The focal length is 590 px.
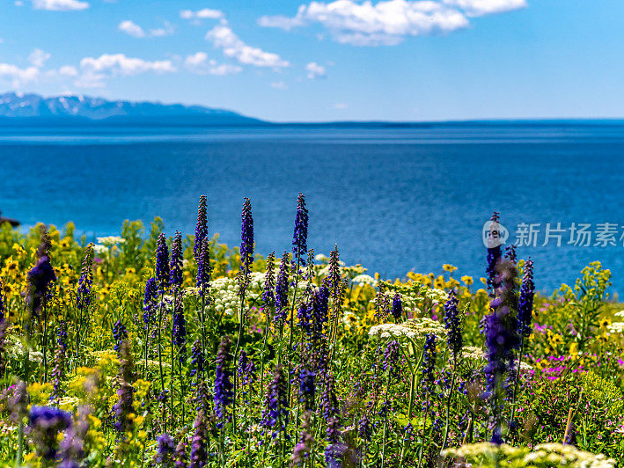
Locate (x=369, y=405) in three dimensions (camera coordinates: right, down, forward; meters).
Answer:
(0.55, 1.64, 5.66)

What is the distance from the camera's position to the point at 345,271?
10239 millimetres

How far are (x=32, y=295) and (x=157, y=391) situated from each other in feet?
7.19

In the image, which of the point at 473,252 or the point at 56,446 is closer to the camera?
the point at 56,446

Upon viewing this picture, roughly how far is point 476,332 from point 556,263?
23.4 meters

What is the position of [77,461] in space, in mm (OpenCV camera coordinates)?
(-1313, 1272, 3350)

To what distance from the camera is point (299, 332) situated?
6.81 m

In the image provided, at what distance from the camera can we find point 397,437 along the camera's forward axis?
6028 mm

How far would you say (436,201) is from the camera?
194 feet

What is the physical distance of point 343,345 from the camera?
9.30 meters

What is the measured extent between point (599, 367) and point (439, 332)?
4.79 m

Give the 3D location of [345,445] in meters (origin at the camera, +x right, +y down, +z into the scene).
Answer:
(0.23, 1.47, 4.11)

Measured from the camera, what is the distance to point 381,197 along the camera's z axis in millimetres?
61350

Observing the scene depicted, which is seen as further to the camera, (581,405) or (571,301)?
(571,301)

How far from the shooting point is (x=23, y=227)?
46.1 metres

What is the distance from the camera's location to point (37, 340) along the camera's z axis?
8664 mm

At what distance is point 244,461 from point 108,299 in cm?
438

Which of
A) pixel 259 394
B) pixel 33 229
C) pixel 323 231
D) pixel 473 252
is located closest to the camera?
pixel 259 394

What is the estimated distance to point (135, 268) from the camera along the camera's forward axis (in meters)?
12.6

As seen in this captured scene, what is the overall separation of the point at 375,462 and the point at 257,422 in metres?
1.27

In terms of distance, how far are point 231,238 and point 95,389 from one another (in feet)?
113

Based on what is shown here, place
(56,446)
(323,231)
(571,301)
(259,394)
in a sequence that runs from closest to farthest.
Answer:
(56,446) → (259,394) → (571,301) → (323,231)

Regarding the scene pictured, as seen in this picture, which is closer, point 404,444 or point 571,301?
point 404,444
